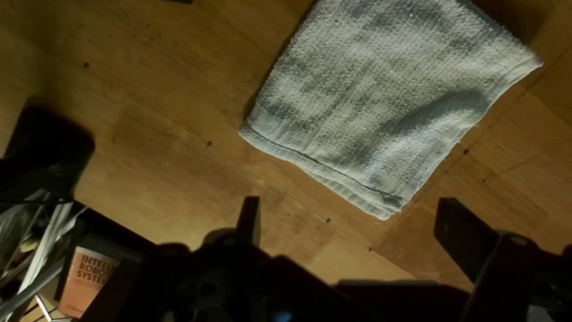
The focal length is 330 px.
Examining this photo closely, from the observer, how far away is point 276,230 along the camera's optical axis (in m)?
0.393

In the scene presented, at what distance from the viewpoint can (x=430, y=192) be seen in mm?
365

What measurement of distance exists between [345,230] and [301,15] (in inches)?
9.44

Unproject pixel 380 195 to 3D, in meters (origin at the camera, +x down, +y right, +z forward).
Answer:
(0.035, 0.099, 0.352)

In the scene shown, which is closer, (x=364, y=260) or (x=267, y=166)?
(x=267, y=166)

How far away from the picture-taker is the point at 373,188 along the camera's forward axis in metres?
0.350

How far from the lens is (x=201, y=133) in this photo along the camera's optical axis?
35.0 centimetres

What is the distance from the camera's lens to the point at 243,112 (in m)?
0.339

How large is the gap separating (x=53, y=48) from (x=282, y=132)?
23.7 centimetres

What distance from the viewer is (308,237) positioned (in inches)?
15.57

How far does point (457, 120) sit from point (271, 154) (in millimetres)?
183

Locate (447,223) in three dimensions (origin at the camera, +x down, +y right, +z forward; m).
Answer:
(0.028, 0.073, 0.150)

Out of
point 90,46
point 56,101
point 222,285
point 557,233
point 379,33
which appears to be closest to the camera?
point 222,285

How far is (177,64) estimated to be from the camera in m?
0.322

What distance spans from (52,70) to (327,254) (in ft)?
1.175

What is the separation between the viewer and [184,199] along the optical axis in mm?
381

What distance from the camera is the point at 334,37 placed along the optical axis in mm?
298

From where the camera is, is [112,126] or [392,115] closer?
[392,115]

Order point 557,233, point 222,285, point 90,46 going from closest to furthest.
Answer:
point 222,285 → point 90,46 → point 557,233

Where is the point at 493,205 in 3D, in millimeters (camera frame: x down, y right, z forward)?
(48, 231, 368)

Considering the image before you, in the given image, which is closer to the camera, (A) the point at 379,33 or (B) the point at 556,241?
(A) the point at 379,33

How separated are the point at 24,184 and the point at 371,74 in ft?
1.121

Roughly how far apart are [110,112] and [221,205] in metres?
0.155
